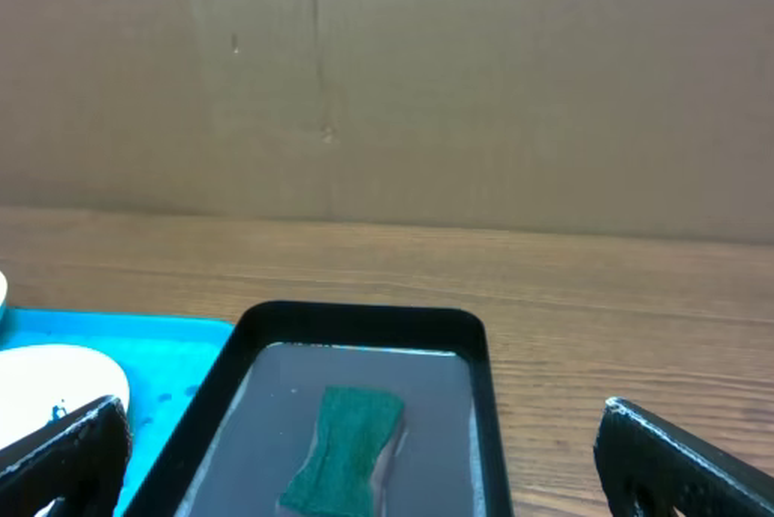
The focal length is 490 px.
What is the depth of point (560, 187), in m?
0.576
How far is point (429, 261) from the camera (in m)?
0.545
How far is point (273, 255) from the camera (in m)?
0.572
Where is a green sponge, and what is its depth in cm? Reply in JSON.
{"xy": [336, 486], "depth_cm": 26.3}
